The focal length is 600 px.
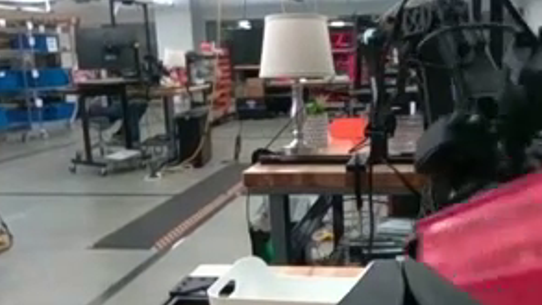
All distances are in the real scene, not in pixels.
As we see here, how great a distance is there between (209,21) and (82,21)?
1.21 metres

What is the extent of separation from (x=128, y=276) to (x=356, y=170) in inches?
81.17

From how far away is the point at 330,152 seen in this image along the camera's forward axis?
2203mm

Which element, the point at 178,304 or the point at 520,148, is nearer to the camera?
the point at 520,148

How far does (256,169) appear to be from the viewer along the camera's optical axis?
1993 millimetres

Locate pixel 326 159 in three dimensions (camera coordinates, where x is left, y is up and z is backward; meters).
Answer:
(-0.199, -0.027, -2.109)

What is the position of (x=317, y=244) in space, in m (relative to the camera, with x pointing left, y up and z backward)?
(-0.211, -0.416, -2.679)

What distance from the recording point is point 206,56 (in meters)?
5.80

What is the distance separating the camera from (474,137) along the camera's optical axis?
47.6 centimetres

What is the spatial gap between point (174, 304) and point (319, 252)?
6.265 feet

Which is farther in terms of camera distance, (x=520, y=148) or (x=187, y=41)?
(x=187, y=41)

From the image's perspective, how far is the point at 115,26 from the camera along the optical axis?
5.82 metres

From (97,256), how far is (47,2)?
3.02 m

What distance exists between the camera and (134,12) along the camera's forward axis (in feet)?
19.43

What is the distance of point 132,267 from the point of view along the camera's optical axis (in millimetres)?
3726

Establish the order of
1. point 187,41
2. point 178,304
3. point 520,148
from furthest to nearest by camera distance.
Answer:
point 187,41 > point 178,304 > point 520,148

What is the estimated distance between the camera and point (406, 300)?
0.279 feet

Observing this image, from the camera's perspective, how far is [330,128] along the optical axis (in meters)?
2.48

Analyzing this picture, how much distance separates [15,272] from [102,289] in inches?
28.15

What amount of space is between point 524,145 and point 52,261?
3847 millimetres

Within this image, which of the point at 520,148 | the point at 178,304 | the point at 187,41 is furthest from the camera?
the point at 187,41

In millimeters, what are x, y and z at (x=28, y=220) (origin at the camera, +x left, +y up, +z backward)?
(1852, -537, -4890)
